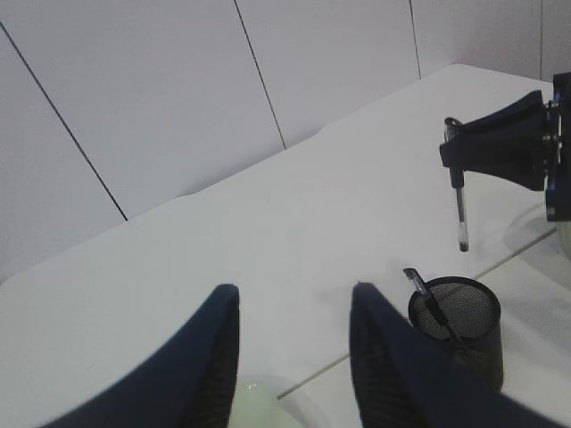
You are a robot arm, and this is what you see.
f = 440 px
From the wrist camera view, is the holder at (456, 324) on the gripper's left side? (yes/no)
no
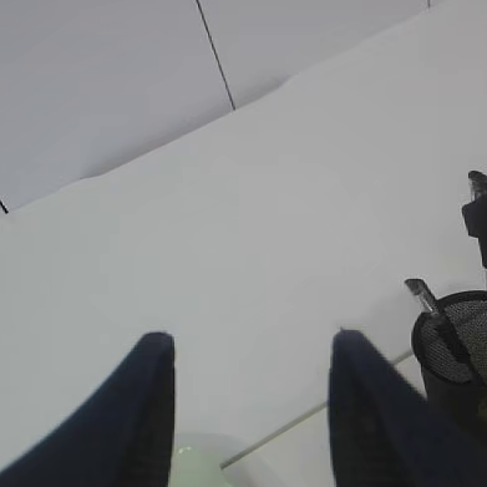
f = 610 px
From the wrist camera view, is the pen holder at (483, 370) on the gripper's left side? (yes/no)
no
